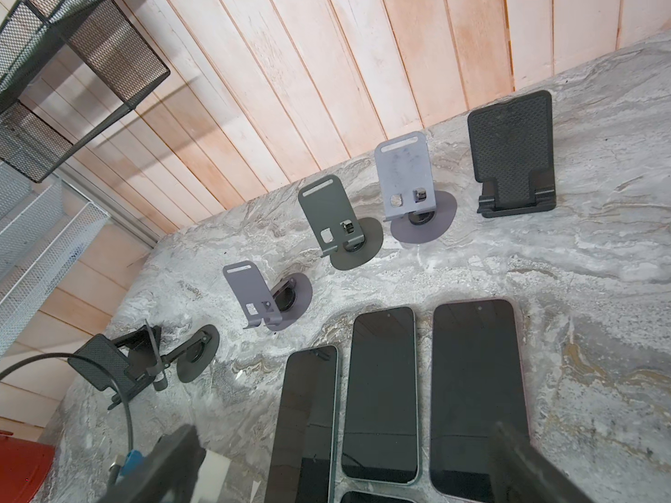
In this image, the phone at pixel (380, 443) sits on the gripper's right.
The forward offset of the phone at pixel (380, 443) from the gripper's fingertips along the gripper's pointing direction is 115 mm.
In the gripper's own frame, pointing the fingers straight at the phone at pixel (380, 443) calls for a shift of 29 mm right and 163 mm down.
